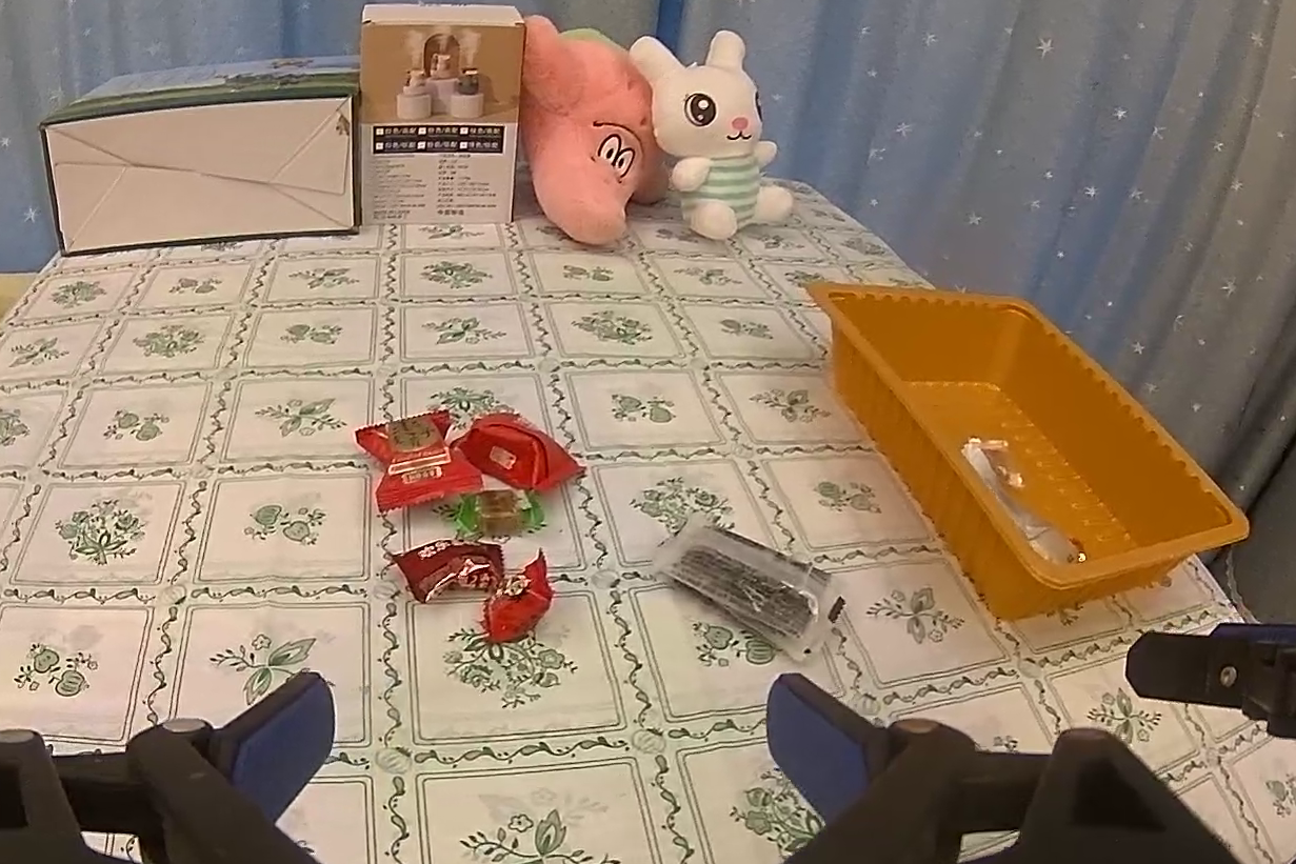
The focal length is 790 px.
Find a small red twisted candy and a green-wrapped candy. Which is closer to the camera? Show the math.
Small red twisted candy: at (520, 605), depth ≈ 32.3 cm
Green-wrapped candy: at (500, 514), depth ≈ 37.1 cm
Compare the depths: 32.3 < 37.1
Closer to the camera: small red twisted candy
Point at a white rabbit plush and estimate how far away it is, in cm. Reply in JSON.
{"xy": [714, 140], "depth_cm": 61.3}
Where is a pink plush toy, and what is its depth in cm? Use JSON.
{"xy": [589, 143], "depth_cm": 62.5}
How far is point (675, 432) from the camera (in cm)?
45.0
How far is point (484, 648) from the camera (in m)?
0.327
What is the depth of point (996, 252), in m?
0.902
